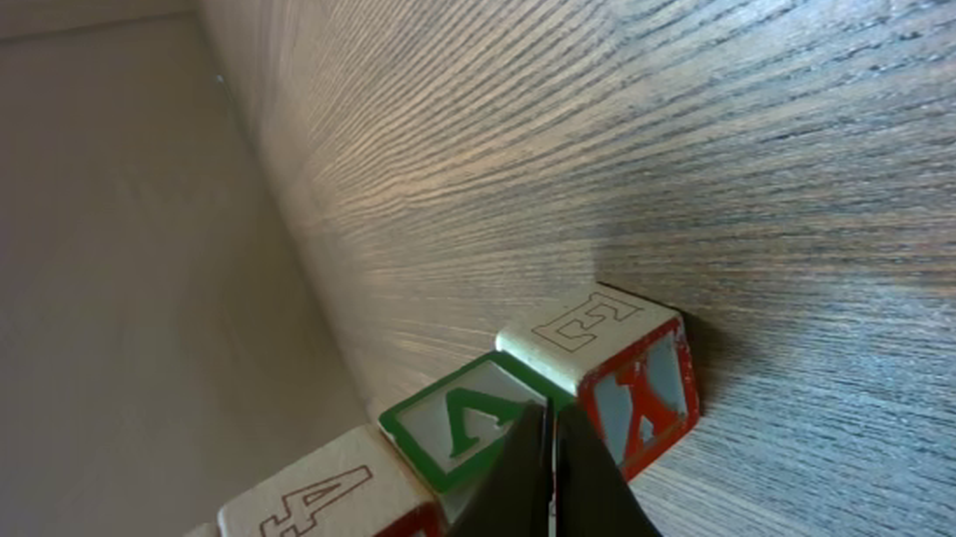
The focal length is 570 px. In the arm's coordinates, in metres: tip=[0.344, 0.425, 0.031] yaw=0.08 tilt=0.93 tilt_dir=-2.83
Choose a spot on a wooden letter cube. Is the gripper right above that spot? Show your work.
Wooden letter cube: at (600, 341)
Spot straight below the gripper: (710, 324)
Offset right in the picture ≈ -0.011 m
Offset up in the picture ≈ -0.003 m
Picture right, in the arm's axes = (cos(yaw), sin(yaw)) = (cos(0.08), sin(0.08)) = (0.997, 0.080)
Picture up, in the arm's axes = (-sin(yaw), cos(yaw)) = (-0.080, 0.997)
Move = offset right × picture right + offset up × picture up = -0.011 × (0.997, 0.080) + (-0.003) × (-0.080, 0.997) = (-0.011, -0.004) m
Target = tip + move = (0.344, 0.425) + (-0.011, -0.004) = (0.333, 0.421) m
Length of the move = √((-0.011)² + (-0.004)²) = 0.012 m
Lined up (within 0.02 m)? 0.012 < 0.02, so yes
